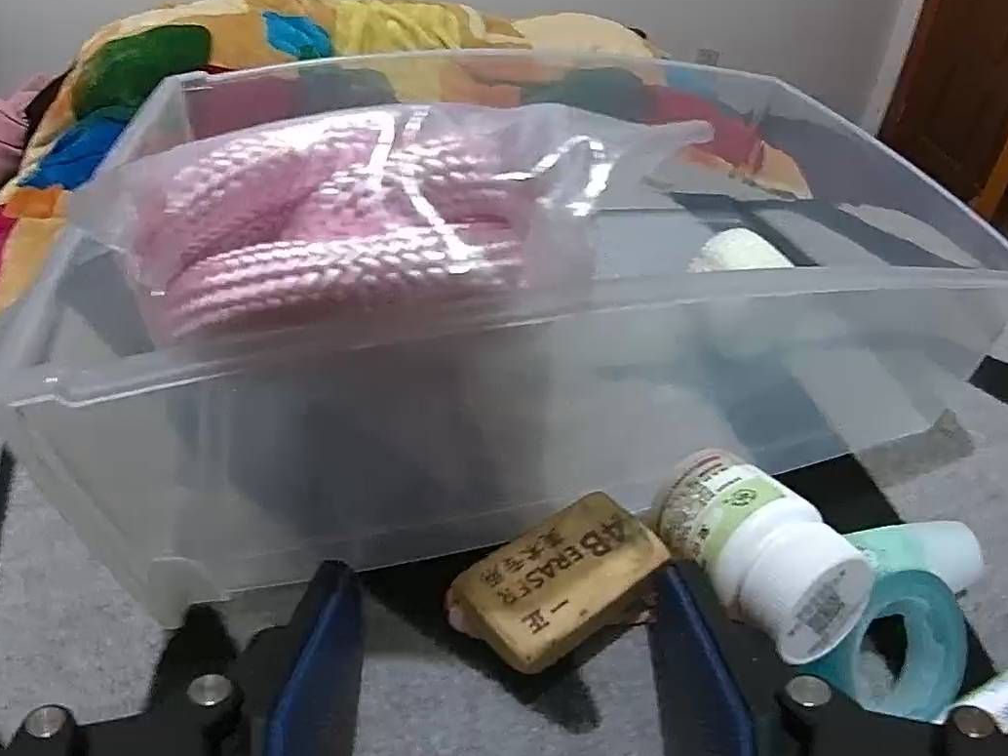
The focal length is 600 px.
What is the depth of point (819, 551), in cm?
9.6
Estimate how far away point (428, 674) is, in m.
0.12
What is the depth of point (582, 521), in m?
0.12
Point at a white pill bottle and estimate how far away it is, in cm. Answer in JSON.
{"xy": [765, 562], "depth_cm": 10.2}
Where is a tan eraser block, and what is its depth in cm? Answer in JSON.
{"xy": [561, 593], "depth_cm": 11.0}
